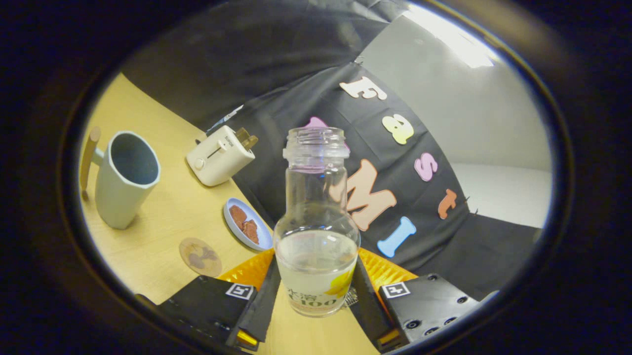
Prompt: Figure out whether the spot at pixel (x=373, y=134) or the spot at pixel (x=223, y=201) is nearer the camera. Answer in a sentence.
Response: Measured from the camera, the closer of the spot at pixel (x=223, y=201) and the spot at pixel (x=373, y=134) is the spot at pixel (x=223, y=201).

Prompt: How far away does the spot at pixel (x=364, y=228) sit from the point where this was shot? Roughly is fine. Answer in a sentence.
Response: The spot at pixel (x=364, y=228) lies at roughly 34 inches from the camera.

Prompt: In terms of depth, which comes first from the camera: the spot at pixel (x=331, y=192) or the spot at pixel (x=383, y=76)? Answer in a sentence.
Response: In the depth comparison of the spot at pixel (x=331, y=192) and the spot at pixel (x=383, y=76), the closer one is the spot at pixel (x=331, y=192).

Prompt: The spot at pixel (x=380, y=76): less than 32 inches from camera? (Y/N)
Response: N

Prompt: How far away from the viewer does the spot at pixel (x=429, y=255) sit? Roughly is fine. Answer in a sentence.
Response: From where the picture was taken, the spot at pixel (x=429, y=255) is about 35 inches away.

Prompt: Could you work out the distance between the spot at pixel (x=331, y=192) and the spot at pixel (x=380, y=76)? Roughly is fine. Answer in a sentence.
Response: The distance separating the spot at pixel (x=331, y=192) and the spot at pixel (x=380, y=76) is roughly 75 inches.

